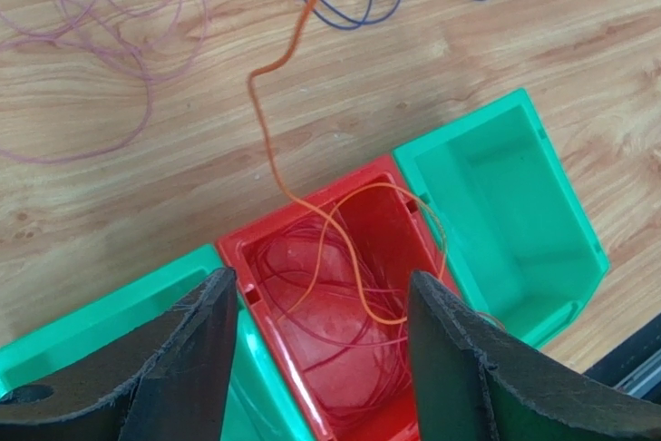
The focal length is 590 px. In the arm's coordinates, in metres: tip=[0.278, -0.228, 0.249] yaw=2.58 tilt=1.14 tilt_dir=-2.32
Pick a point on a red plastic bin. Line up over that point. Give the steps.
Red plastic bin: at (366, 427)
Spot straight below the gripper: (173, 322)
Gap right in the image ≈ 0.128 m
Gap up in the image ≈ -0.065 m
Image right, in the arm's axes = (cos(yaw), sin(yaw)) = (cos(2.58), sin(2.58)) = (-0.846, 0.533)
Image up, in the arm's axes = (-sin(yaw), cos(yaw)) = (-0.533, -0.846)
Move = gap right · image right + gap up · image up = 0.128 · (-0.846, 0.533) + (-0.065) · (-0.533, -0.846) = (-0.074, 0.123) m
Target = tip + move = (0.278, -0.228) + (-0.074, 0.123) = (0.204, -0.105) m
Length of the move = √((-0.074)² + 0.123²) = 0.144 m
Lined up before the move (within 0.02 m)? 0.144 ≥ 0.02, so no
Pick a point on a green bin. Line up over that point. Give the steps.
Green bin: at (480, 167)
Spot straight below the gripper: (173, 322)
Gap right in the image ≈ 0.224 m
Gap up in the image ≈ 0.125 m
Image right, in the arm's axes = (cos(yaw), sin(yaw)) = (cos(2.58), sin(2.58)) = (-0.846, 0.533)
Image up, in the arm's axes = (-sin(yaw), cos(yaw)) = (-0.533, -0.846)
Move = gap right · image right + gap up · image up = 0.224 · (-0.846, 0.533) + 0.125 · (-0.533, -0.846) = (-0.256, 0.014) m
Target = tip + move = (0.278, -0.228) + (-0.256, 0.014) = (0.022, -0.214) m
Length of the move = √((-0.256)² + 0.014²) = 0.256 m
Lined up before the move (within 0.02 m)? 0.256 ≥ 0.02, so no
